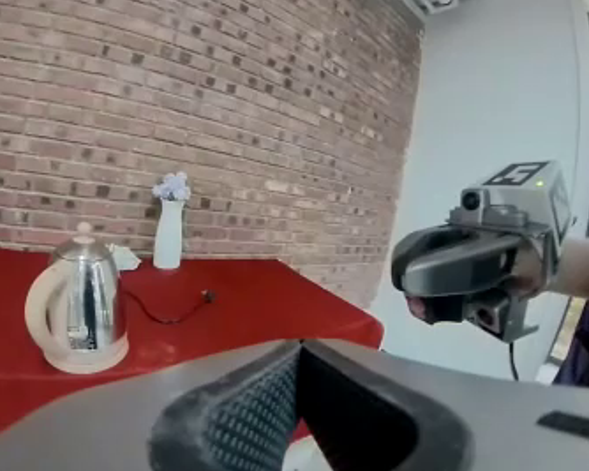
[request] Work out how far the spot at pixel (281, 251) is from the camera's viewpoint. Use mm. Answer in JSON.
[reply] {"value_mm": 1292}
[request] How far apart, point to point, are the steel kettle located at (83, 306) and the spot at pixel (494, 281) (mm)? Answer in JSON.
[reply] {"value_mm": 525}
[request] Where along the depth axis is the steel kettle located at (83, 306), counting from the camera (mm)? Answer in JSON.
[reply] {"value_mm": 355}
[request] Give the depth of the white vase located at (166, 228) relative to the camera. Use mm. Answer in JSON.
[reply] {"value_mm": 864}
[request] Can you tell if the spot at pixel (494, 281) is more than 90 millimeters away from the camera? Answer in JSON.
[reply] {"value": true}
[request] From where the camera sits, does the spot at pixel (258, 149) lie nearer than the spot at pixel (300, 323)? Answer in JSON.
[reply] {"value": false}
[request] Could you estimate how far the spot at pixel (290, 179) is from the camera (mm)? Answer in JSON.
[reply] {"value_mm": 1222}
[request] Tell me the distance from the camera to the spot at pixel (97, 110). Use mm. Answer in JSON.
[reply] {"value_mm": 704}
